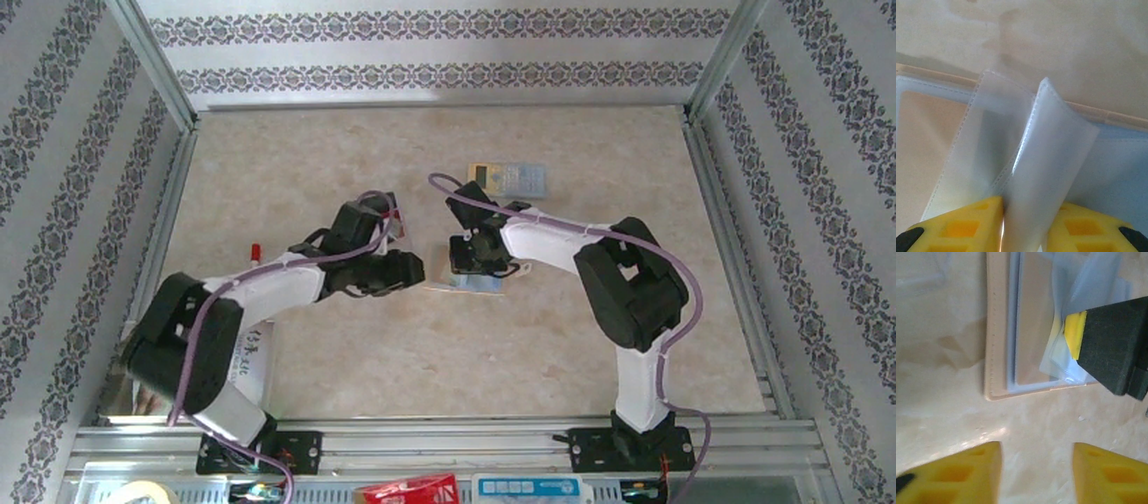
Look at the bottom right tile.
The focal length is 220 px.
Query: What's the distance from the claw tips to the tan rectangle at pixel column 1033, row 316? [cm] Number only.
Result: 9.0
